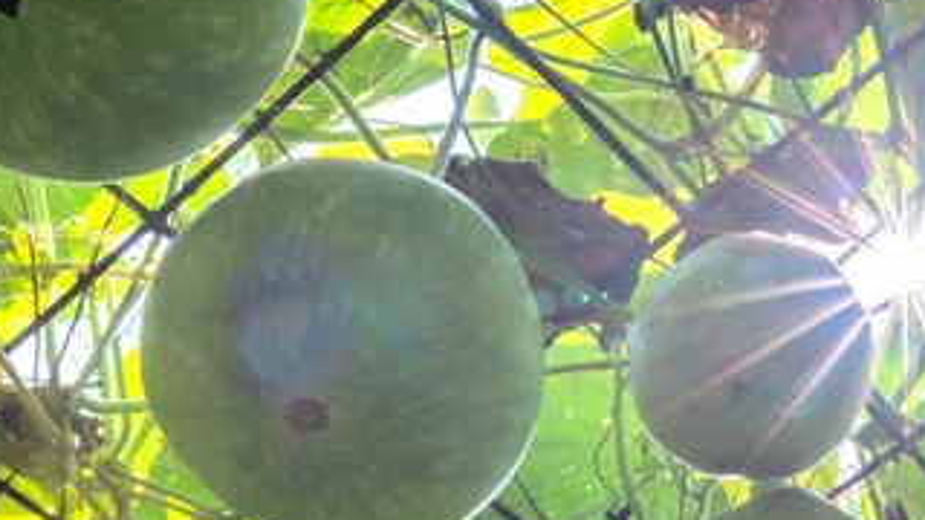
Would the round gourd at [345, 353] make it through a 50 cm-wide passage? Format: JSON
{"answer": true}
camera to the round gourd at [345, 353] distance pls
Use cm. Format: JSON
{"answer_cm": 107.6}
